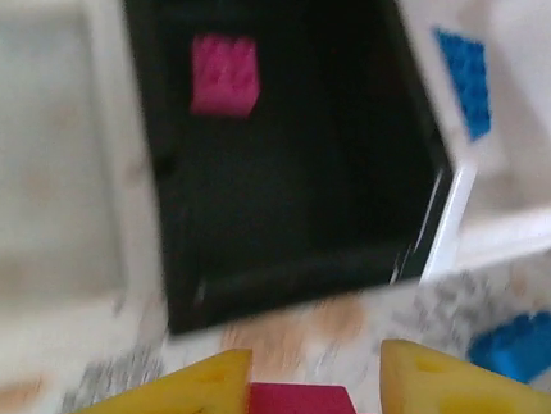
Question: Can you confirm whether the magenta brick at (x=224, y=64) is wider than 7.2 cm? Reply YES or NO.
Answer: NO

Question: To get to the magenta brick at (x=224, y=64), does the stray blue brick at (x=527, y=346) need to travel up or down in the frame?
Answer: Up

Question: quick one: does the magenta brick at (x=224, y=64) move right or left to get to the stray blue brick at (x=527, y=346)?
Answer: Right

